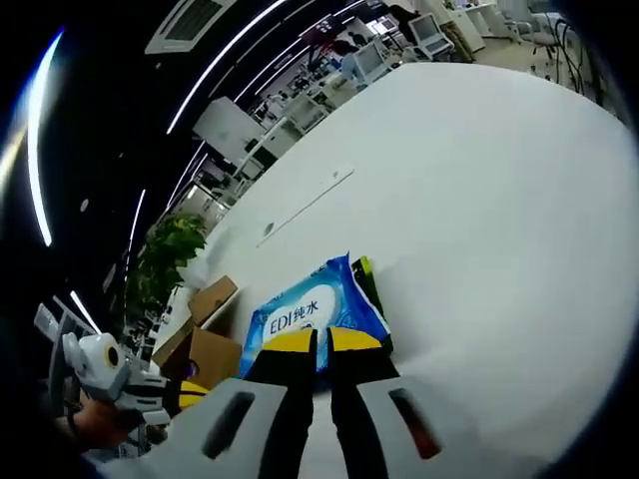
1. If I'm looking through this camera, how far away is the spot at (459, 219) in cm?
18.3 cm.
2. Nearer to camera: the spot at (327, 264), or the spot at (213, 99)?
The spot at (327, 264).
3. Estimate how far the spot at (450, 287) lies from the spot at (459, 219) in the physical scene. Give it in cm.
7.5 cm.
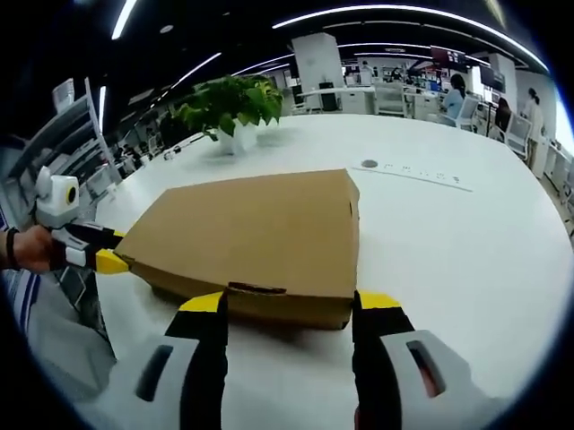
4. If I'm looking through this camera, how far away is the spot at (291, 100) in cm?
439.9 cm.
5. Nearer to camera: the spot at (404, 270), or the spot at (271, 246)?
The spot at (271, 246).
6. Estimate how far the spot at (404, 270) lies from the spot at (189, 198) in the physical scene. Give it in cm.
29.1 cm.
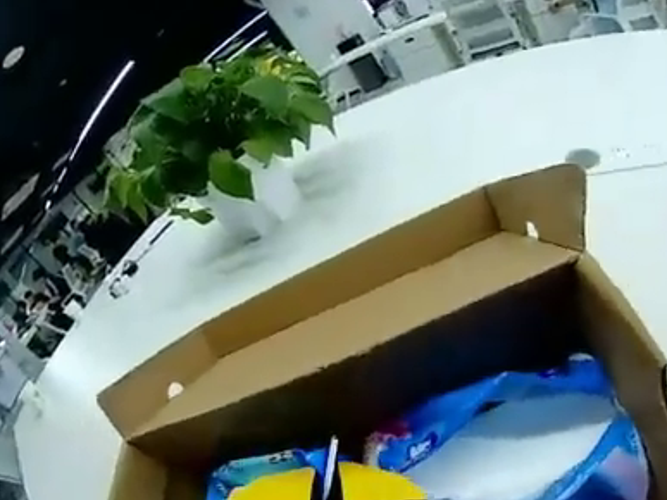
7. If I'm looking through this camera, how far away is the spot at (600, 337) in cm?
11.2 cm.
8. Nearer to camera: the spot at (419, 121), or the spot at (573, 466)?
The spot at (573, 466).
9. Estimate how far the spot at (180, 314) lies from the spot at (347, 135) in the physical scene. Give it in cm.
50.3 cm.
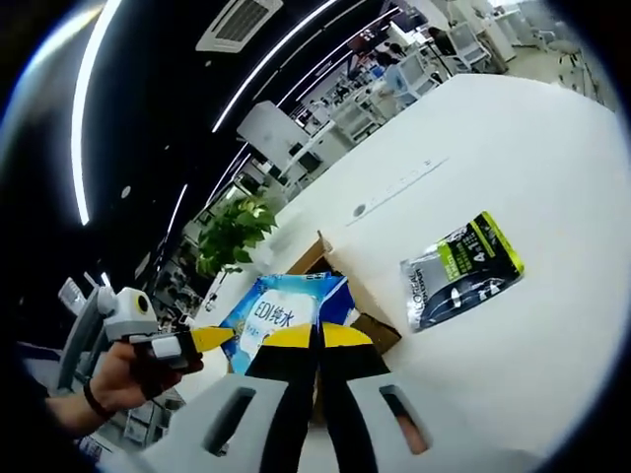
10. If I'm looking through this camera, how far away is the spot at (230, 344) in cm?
19.3 cm.
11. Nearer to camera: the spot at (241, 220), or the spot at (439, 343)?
The spot at (439, 343).
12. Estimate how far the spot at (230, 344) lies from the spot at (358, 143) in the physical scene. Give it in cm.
317.9 cm.
